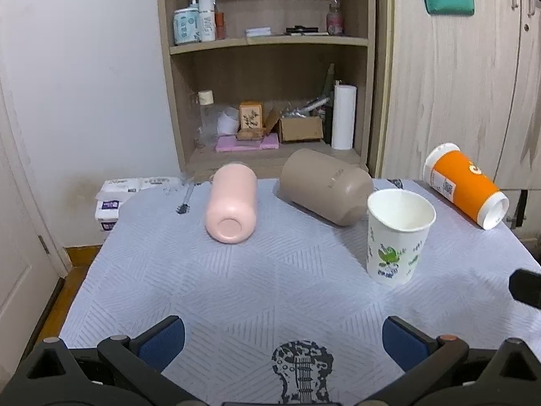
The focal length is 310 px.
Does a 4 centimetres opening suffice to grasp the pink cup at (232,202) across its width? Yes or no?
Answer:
No.
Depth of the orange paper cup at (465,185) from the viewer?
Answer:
I'd say 15.3 inches.
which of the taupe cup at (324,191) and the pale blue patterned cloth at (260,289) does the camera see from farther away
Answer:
The farther one is the taupe cup.
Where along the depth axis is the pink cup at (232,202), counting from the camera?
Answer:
The pink cup at (232,202) sits about 13.3 inches away.
